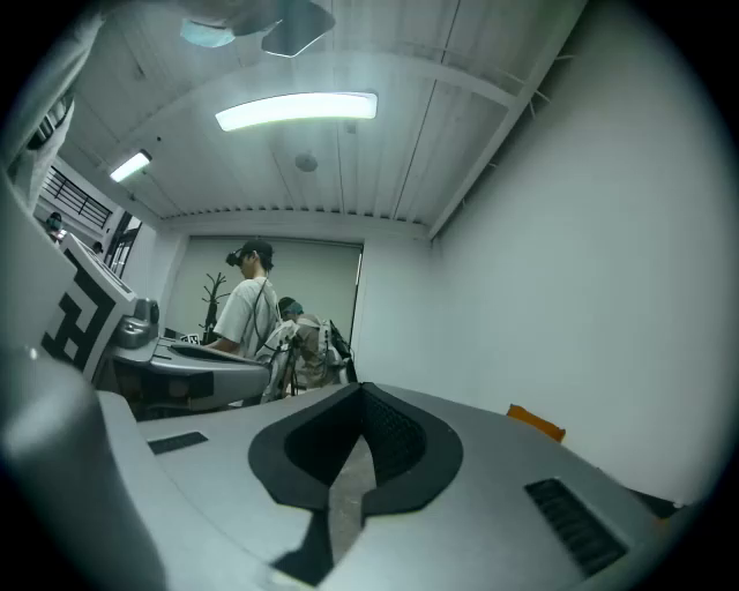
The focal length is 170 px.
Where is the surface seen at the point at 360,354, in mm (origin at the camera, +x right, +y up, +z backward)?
(-96, -661, -1832)

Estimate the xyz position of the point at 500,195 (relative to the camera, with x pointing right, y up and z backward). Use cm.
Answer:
(105.9, 79.9, -110.3)

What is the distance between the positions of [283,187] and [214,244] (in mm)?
1527

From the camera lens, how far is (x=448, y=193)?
162.1 centimetres

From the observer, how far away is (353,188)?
1.75 m

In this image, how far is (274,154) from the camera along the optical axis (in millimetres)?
1303

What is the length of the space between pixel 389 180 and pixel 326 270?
128.1cm

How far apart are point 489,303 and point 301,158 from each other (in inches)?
70.59

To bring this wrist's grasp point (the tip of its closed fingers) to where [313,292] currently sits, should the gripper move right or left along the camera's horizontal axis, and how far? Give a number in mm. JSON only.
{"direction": "left", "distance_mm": 688}

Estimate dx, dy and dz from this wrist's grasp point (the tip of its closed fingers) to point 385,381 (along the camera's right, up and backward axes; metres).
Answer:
(0.174, -0.897, -1.668)

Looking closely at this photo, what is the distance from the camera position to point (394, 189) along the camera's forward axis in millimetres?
1701

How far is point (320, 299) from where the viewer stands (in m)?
2.08

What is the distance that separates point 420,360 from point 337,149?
228.8 cm

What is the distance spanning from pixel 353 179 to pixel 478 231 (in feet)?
4.39

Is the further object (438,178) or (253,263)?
(438,178)

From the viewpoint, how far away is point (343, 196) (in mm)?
1878

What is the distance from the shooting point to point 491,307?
3.782 ft

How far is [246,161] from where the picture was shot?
134.1 centimetres

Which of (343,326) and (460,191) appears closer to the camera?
(460,191)

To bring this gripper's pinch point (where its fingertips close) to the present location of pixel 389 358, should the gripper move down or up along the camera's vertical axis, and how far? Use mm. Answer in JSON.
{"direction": "down", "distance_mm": 650}

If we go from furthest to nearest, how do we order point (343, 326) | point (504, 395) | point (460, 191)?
point (343, 326) > point (460, 191) > point (504, 395)

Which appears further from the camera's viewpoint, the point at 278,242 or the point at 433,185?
the point at 278,242

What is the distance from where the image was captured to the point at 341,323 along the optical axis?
79.76 inches

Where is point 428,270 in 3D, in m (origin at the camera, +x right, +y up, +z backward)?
(0.734, 0.292, -2.086)

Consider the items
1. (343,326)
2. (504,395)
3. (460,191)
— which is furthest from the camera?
(343,326)

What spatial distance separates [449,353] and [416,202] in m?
1.68

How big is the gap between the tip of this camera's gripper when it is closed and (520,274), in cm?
128.8
